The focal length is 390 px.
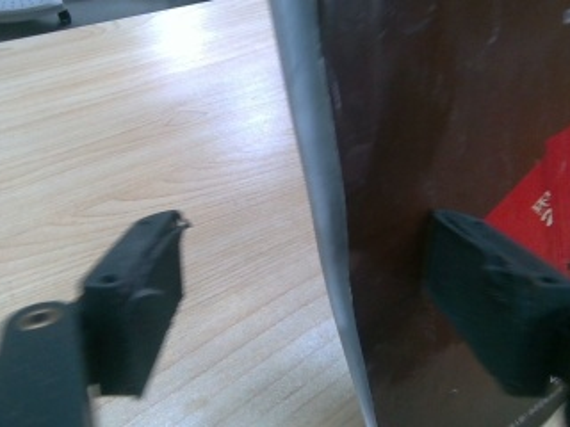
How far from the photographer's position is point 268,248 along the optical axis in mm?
204

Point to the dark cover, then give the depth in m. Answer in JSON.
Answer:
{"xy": [464, 107], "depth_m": 0.107}

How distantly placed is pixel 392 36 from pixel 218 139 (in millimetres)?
198

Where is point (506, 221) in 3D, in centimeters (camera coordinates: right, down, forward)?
(6.0, 0.2, 10.8)

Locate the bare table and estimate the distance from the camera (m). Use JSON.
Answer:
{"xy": [65, 134], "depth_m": 0.251}

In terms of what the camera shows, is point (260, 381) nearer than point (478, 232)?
No

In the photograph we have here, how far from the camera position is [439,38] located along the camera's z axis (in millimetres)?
78

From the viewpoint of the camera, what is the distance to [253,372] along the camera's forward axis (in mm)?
161

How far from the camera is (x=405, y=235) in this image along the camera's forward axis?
0.292 ft

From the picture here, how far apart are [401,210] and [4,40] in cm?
185.3

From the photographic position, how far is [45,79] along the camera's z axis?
293mm

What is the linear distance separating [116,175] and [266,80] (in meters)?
0.148

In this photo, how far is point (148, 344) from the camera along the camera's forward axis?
77 millimetres

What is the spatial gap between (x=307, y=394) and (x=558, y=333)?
10.9 centimetres

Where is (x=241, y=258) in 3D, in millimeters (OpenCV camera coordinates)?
(-23, 23, 198)

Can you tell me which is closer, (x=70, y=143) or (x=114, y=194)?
(x=114, y=194)

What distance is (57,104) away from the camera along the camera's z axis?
0.272 meters

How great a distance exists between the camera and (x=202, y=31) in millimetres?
366

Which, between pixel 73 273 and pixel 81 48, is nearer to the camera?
pixel 73 273
